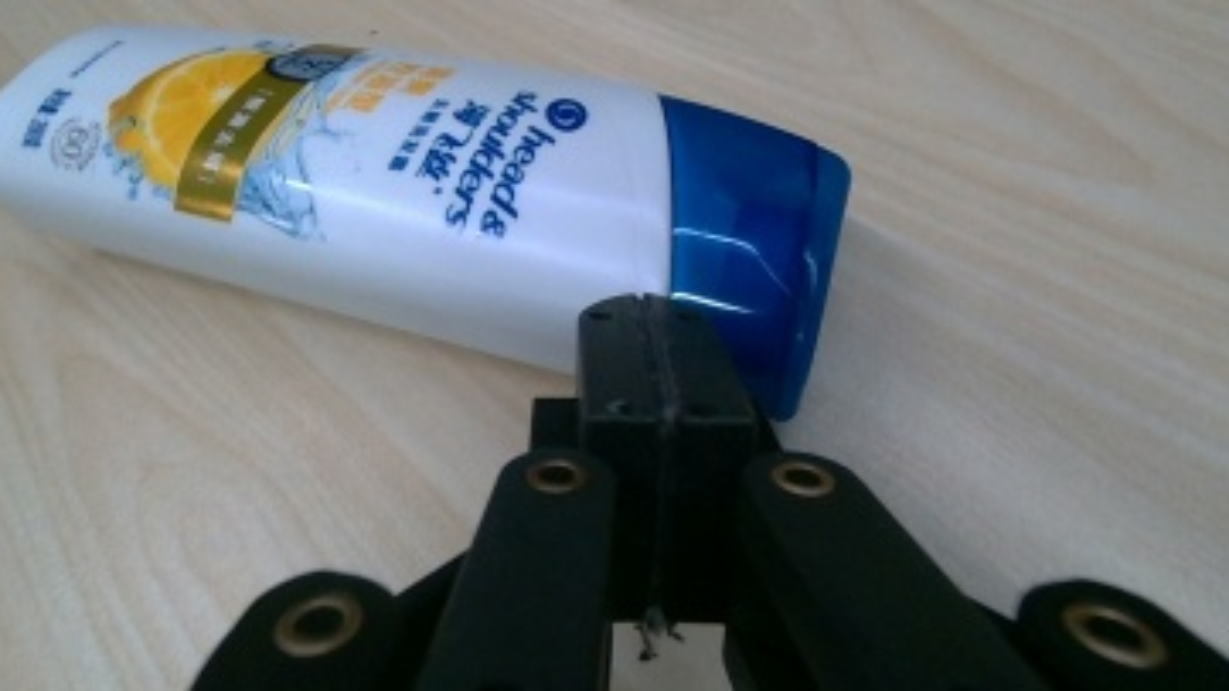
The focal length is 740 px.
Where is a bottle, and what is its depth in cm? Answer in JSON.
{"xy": [440, 195], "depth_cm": 12.1}
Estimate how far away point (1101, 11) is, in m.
0.161
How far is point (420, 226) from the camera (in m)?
0.122
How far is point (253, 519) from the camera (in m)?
0.133
